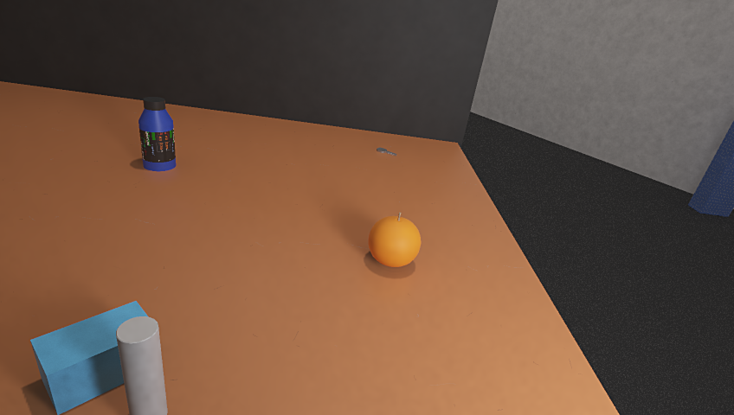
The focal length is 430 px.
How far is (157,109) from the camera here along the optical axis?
2.117ft

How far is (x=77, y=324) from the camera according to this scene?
0.334 metres

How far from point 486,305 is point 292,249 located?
9.55 inches

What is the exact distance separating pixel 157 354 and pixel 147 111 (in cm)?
47.1

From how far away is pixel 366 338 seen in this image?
1.378 feet

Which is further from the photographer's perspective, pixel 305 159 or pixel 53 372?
pixel 305 159

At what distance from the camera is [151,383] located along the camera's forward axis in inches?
11.49

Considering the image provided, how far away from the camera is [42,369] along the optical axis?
0.301m

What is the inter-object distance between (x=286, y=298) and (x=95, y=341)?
178 millimetres

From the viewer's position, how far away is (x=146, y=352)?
0.278 metres

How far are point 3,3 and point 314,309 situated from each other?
0.996 m

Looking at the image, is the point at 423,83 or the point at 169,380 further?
the point at 423,83

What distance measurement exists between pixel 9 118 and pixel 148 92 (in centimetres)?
27.0

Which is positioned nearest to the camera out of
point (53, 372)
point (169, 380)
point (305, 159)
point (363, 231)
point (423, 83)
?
point (53, 372)

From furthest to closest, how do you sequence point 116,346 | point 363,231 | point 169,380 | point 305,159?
point 305,159
point 363,231
point 169,380
point 116,346

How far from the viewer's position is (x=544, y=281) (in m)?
1.819

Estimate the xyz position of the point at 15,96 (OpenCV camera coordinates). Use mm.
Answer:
(-735, -232, 897)

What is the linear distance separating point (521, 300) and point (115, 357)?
1.370 feet

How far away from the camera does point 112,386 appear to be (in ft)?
1.093

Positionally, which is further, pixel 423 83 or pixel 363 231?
pixel 423 83

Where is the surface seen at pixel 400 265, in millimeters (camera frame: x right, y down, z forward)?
(40, 71, 519)

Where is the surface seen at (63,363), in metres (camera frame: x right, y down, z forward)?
(-0.213, 0.110, 0.302)

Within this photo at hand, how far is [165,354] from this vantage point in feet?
1.213
